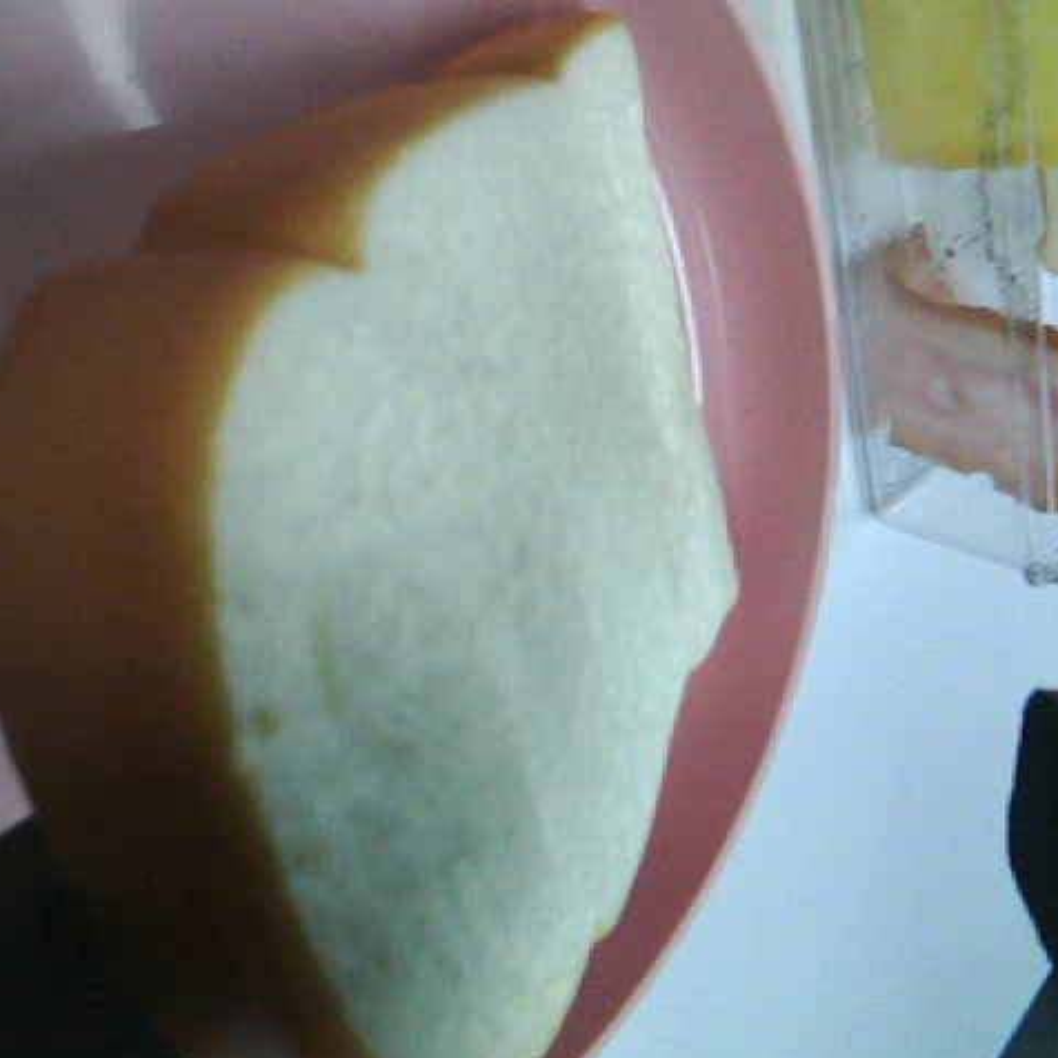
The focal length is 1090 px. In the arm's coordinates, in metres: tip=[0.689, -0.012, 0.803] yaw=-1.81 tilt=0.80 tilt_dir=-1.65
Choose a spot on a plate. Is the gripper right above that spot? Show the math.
Plate: pixel (72, 105)
Where the gripper would land: (301, 610)
Gap right in the picture ≈ -0.025 m
Gap up in the picture ≈ 0.070 m
Picture right, in the arm's axes = (cos(yaw), sin(yaw)) = (cos(-1.81), sin(-1.81)) = (-0.237, -0.972)
Picture up, in the arm's axes = (-sin(yaw), cos(yaw)) = (0.972, -0.237)
Move = gap right × picture right + gap up × picture up = -0.025 × (-0.237, -0.972) + 0.070 × (0.972, -0.237) = (0.074, 0.008) m
Target = tip + move = (0.689, -0.012) + (0.074, 0.008) = (0.763, -0.004) m
Distance to move = √(0.074² + 0.008²) = 0.074 m
Lined up (within 0.02 m)? 0.074 ≥ 0.02, so no
